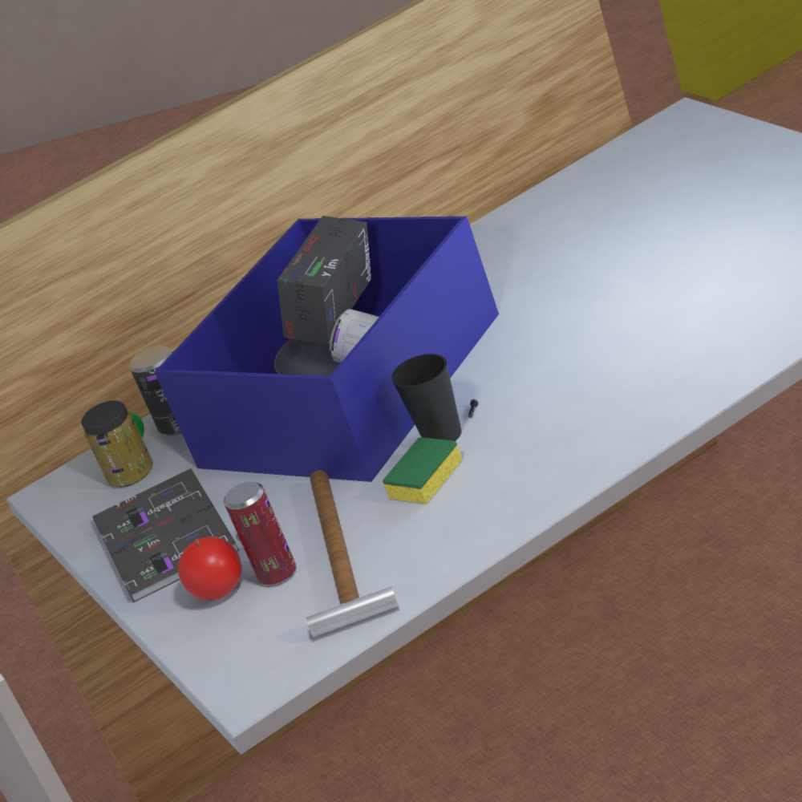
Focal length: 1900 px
- Can you tell if the sponge at column 422, row 470 is closer to the camera than point column 110, row 95? Answer yes or no.
- yes
- Can you tell if the book at column 158, row 532 is closer to the camera than point column 427, row 210? Answer yes or no.
- yes
- Can you tell if point column 371, row 652 is closer to the camera than point column 236, row 309? Answer yes or no.
- yes
- Please report the distance between the lens and the cup at column 428, row 396. Report lengths in m.
- 2.50 metres
- From where this photo was taken, how far away is the box at column 324, row 279 (m)?
- 2.60 metres
